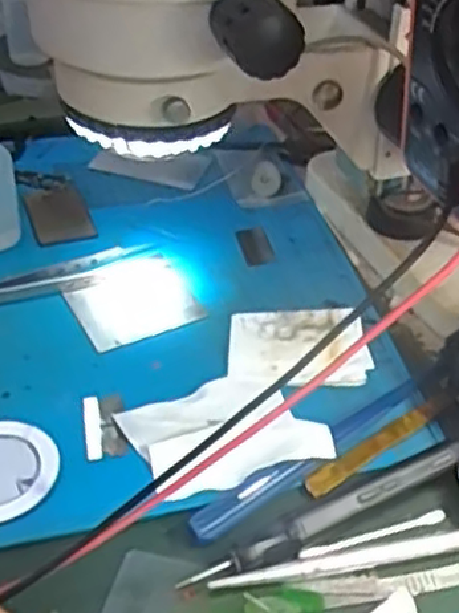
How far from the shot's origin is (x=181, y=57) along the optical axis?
36.0 cm

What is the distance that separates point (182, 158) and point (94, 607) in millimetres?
336

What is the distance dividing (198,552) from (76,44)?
227mm

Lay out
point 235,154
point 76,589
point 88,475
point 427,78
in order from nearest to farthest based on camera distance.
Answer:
point 427,78 < point 76,589 < point 88,475 < point 235,154

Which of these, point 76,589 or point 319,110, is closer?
point 76,589

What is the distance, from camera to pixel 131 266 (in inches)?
20.19

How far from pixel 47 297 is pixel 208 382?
11.9cm

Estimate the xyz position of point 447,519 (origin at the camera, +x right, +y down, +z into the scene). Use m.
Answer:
(0.100, 0.097, 0.380)

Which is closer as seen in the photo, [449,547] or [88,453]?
[449,547]

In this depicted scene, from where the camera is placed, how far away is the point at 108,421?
42.3 cm

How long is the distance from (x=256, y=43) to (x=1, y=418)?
8.75 inches

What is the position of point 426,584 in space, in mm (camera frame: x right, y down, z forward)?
(85, 118, 359)

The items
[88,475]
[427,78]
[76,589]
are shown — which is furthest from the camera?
[88,475]

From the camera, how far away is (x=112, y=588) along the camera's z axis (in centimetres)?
35.7

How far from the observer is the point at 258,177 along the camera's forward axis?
57.6 cm

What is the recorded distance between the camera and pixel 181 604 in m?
0.350

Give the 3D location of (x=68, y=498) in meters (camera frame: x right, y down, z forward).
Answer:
(-0.071, 0.085, 0.388)

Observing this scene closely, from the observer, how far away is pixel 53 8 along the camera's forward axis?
14.14 inches

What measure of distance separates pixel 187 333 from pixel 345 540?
153mm

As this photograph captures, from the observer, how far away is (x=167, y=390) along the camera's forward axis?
0.434 metres

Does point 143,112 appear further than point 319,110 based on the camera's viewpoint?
No

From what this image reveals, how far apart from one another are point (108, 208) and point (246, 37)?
0.854ft

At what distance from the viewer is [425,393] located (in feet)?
1.414
